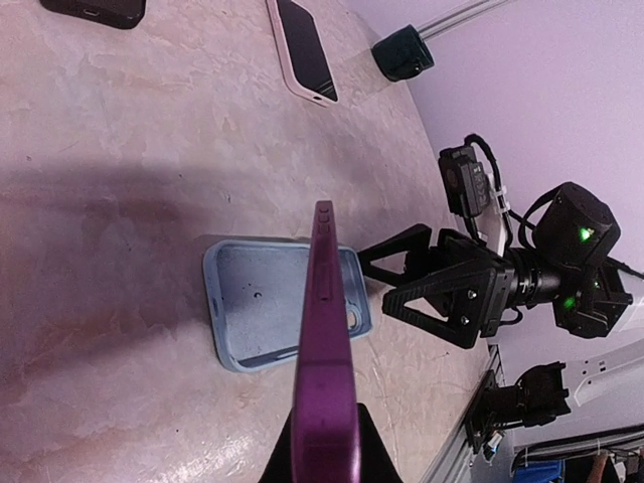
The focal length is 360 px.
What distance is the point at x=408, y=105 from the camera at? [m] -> 0.648 m
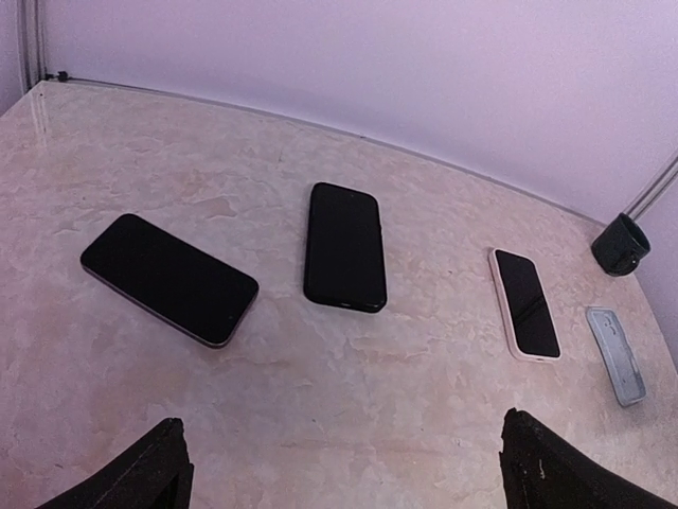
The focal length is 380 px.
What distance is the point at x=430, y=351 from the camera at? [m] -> 0.328 m
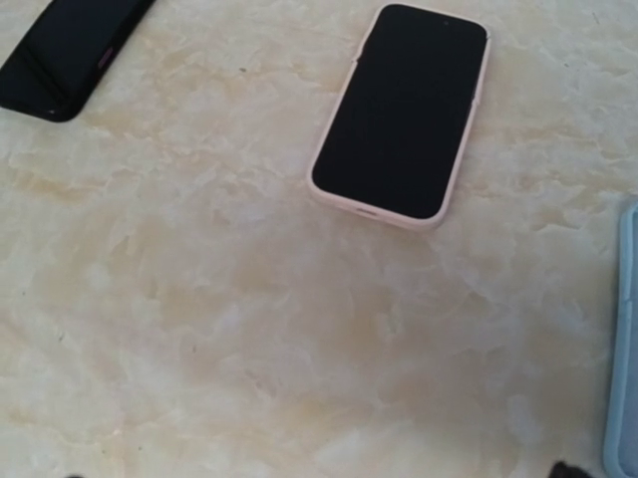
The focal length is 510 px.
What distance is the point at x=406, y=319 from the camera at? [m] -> 0.245 m
